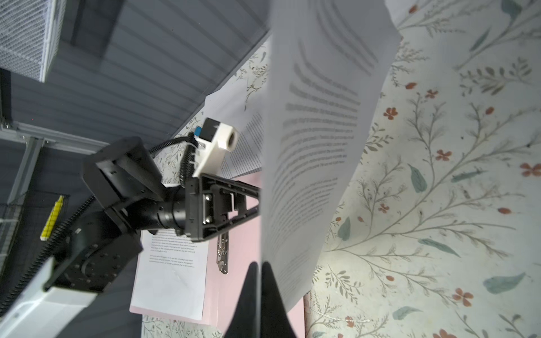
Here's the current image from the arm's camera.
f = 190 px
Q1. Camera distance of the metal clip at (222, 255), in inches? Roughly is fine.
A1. about 18 in

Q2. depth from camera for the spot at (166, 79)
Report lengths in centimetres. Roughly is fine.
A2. about 59 cm

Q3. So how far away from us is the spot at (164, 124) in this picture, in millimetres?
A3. about 766 mm

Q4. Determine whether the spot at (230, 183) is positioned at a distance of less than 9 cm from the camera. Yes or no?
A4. no

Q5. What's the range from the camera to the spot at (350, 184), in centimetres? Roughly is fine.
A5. about 29 cm

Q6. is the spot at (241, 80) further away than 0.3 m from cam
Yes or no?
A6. yes

